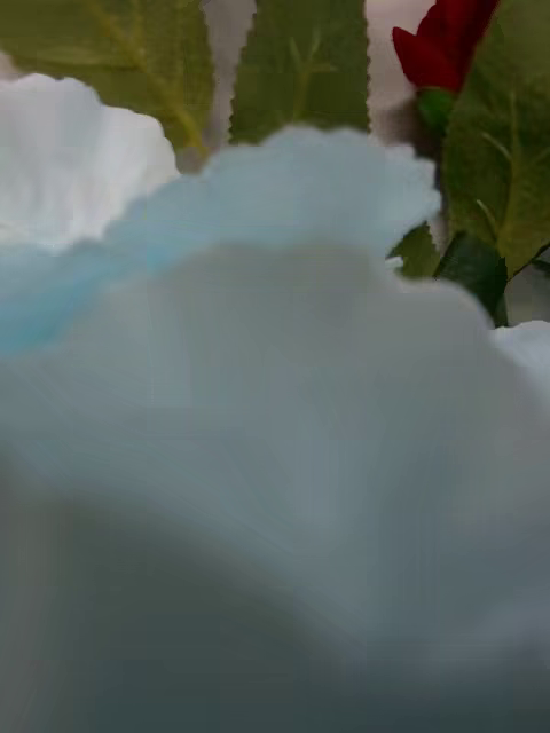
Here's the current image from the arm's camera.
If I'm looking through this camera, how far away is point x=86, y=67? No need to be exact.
0.10 meters
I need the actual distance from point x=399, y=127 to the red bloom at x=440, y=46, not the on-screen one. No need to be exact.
0.03 meters
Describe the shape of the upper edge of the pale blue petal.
Its upper edge is wavy and ruffled, curving in a broad arch.
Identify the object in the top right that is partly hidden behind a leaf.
It is a red flower, or the bud of one.
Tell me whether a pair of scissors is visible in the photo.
No, there are no scissors in view.
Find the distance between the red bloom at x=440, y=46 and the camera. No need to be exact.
0.12 meters
